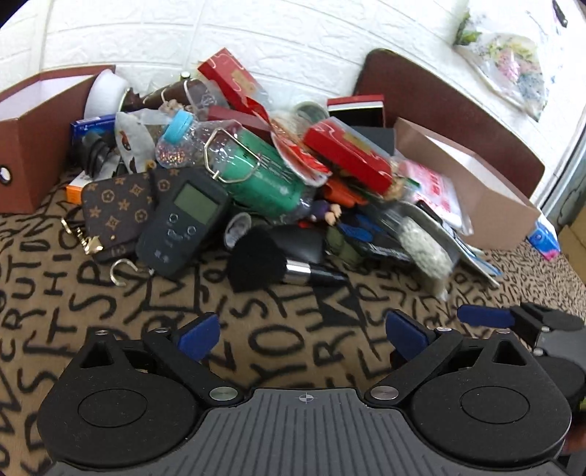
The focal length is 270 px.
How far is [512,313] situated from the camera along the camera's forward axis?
178 millimetres

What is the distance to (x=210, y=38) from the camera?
0.338 metres

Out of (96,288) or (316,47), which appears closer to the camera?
(96,288)

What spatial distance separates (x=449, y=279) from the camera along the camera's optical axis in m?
0.327

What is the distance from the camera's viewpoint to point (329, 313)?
0.224 meters

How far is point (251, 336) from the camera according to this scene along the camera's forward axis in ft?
0.606

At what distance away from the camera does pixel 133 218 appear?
195 mm

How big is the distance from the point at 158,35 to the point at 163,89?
14.9 centimetres

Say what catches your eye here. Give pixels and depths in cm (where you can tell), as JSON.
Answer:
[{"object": "brown box", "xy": [33, 146]}, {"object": "cloth", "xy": [300, 311], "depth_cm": 21.7}, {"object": "dark grey handheld scale", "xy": [183, 219], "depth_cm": 19.2}, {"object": "brown monogram pouch", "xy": [113, 212], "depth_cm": 18.4}, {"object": "green bottle", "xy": [263, 175], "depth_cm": 23.2}, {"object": "black makeup brush", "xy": [271, 265], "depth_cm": 21.2}]

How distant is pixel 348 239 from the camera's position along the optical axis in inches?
9.98

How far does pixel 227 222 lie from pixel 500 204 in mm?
398

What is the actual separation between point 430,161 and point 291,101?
271mm

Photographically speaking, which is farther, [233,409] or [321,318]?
[321,318]

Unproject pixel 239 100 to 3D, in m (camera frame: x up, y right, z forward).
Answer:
(0.204, -0.088, 0.334)

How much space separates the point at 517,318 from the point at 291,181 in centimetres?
23.8

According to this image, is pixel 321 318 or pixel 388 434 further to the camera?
pixel 321 318

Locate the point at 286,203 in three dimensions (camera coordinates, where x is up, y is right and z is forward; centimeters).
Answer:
(4.1, -1.5, 25.1)

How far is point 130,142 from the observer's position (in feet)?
0.739
